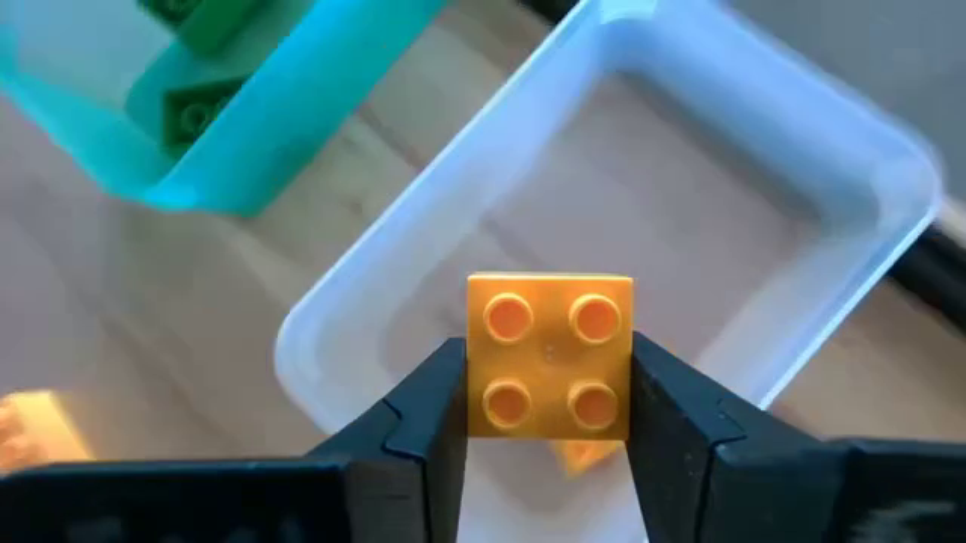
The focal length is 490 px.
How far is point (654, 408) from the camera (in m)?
0.08
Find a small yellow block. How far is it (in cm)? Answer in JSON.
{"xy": [41, 439], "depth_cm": 21.2}
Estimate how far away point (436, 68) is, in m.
0.24
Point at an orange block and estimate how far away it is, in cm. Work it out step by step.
Position in the image: (551, 322)
Opposite edges: (547, 438), (551, 276)
Apparent size = √((551 − 547)² + (438 − 276)²) = 162 px
True size ≈ 3.0 cm
Distance = focal length × true size ÷ apparent size = 490 × 3.0 ÷ 162 = 9.1 cm
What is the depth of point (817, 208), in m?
0.21
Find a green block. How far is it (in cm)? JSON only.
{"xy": [196, 103], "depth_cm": 23.5}
